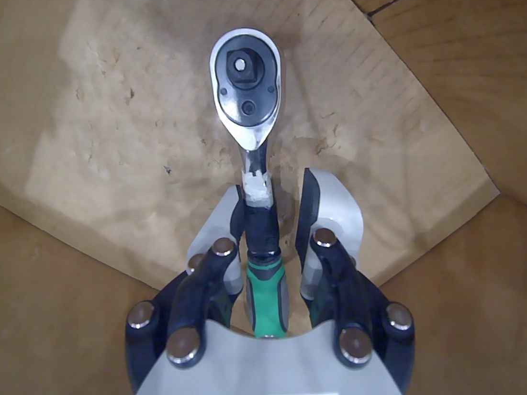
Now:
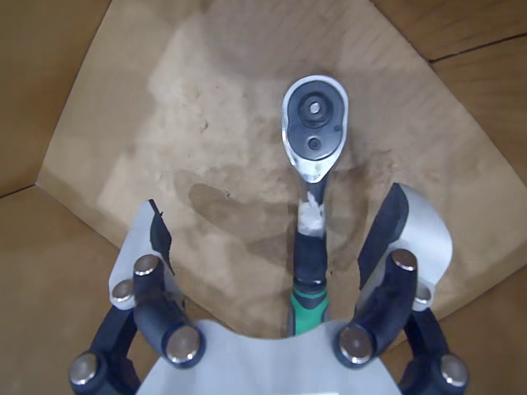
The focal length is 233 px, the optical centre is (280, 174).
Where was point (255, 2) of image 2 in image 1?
out of view
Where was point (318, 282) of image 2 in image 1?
[271, 253]
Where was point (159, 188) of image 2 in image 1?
[90, 169]
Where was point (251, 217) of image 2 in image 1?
[196, 192]
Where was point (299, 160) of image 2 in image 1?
[235, 127]
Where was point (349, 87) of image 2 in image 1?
[285, 43]
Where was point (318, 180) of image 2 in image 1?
[256, 147]
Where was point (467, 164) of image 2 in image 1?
[410, 124]
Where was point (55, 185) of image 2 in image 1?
out of view
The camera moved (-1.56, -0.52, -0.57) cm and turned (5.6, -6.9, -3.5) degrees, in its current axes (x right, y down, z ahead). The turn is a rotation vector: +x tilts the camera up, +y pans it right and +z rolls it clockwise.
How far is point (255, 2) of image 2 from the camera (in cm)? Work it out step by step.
In image 1: out of view, so can't triangulate
Depth ~ 10.7 cm
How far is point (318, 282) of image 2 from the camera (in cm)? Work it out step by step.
In image 1: (271, 253)
Lens distortion: small
Without the rotation = (271, 253) rotated by (-5.6, 6.9, 3.5) degrees = (294, 280)
Parallax in x = 294 - 318 = -24 px
Pixels from centre = 294 - 280 = 14 px
Depth = (focal length * move right - pixels from centre * move ahead) / parallax = (233 * (-1.56) - 14 * (-0.57)) / (-24) = (-363.48 - (-7.98)) / (-24) = -355.5 / (-24) = 14.8 cm
